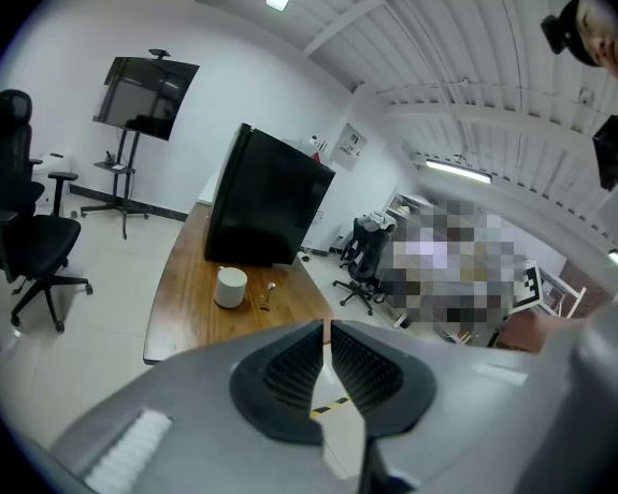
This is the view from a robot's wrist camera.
[INFO] the spot at pixel <202, 200> distance from viewpoint (cm): 96.1
[INFO] the spot at pixel <390, 194> distance from viewpoint (cm): 319.9
[INFO] the spot at pixel <357, 110> distance from viewpoint (cm): 188.5
[INFO] the spot at pixel <252, 292> distance from viewpoint (cm): 54.0
